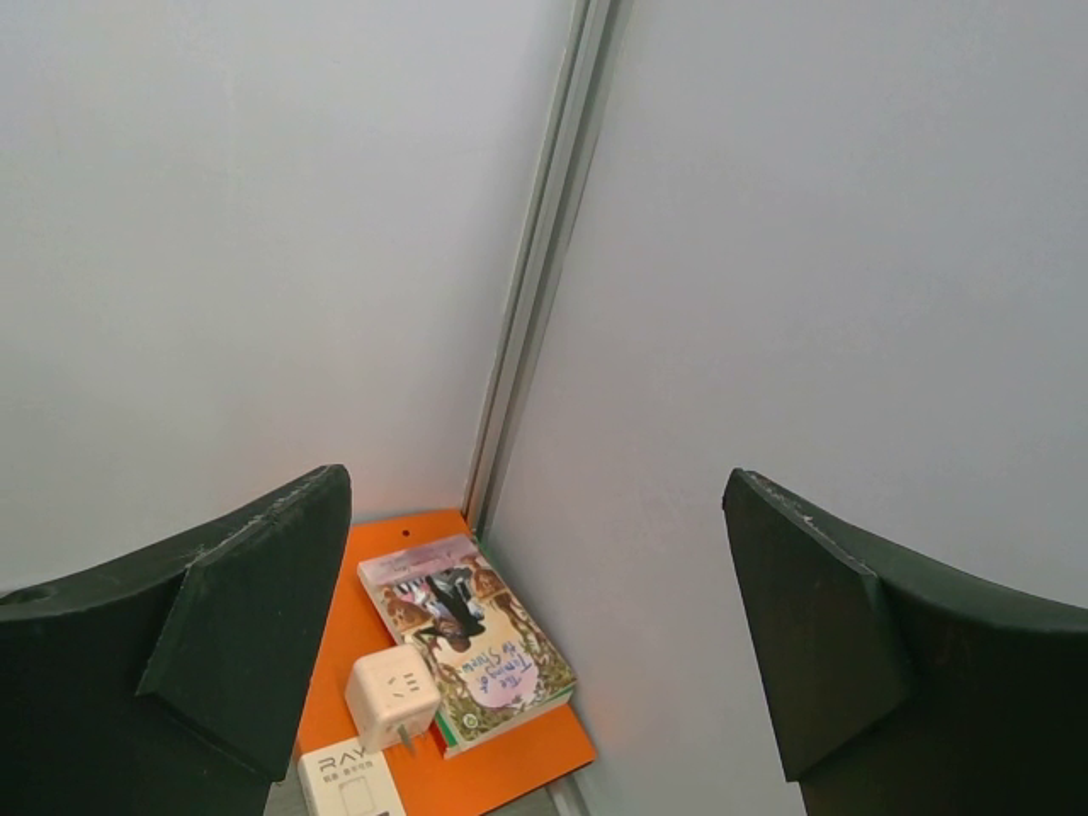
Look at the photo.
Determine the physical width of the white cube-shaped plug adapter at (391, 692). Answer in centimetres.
7.2
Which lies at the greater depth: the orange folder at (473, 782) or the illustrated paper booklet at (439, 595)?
illustrated paper booklet
